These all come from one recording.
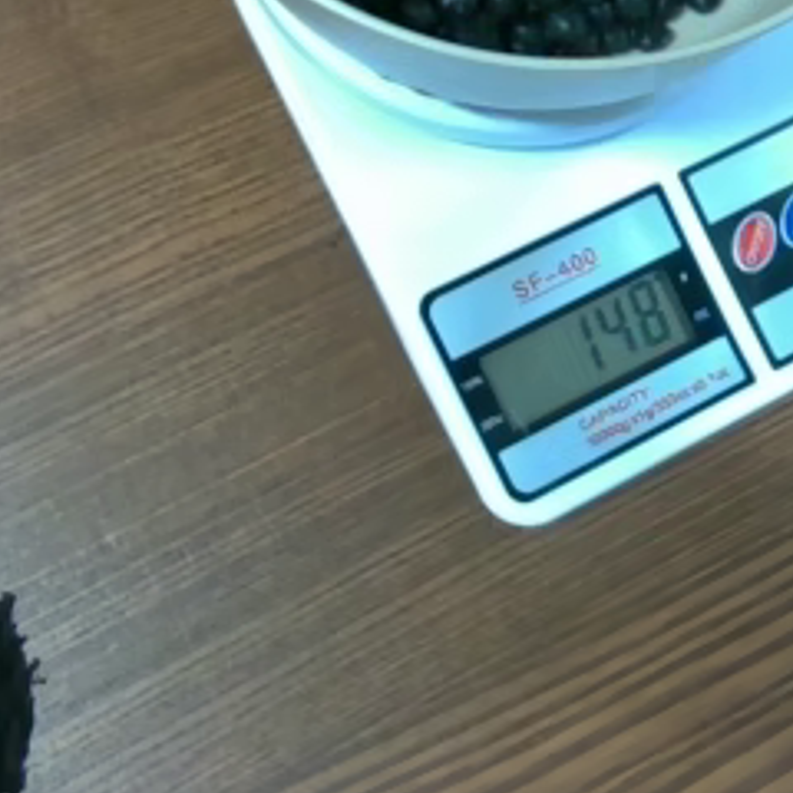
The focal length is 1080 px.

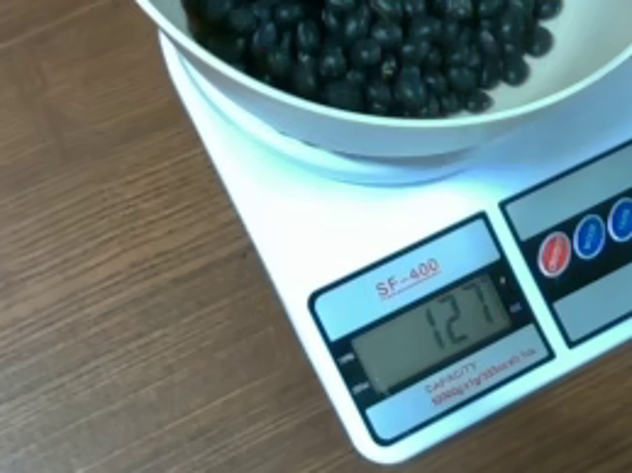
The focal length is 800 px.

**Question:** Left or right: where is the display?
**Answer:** right

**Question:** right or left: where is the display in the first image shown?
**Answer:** right

